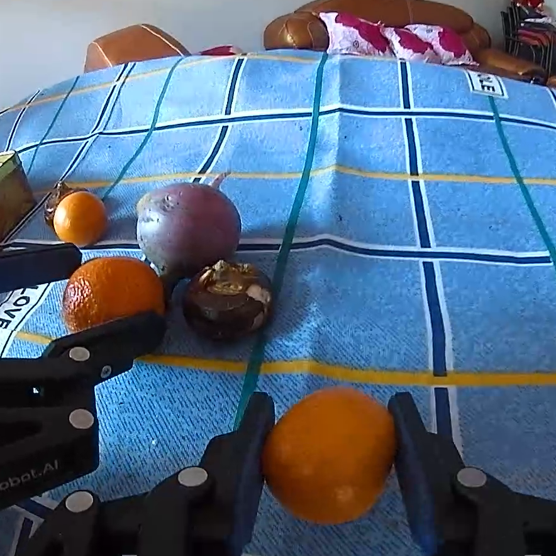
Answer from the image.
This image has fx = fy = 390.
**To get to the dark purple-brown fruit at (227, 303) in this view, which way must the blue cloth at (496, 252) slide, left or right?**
Left.

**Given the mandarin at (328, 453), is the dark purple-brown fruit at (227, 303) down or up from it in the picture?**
Up.

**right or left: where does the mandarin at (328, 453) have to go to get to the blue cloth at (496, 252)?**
Right.

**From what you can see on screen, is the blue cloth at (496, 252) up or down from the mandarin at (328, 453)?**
Up.

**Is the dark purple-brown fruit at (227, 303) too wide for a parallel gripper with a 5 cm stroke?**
No.

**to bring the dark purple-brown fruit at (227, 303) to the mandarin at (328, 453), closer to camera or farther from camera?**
Closer.

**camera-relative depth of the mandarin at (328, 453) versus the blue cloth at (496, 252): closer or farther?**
Closer.

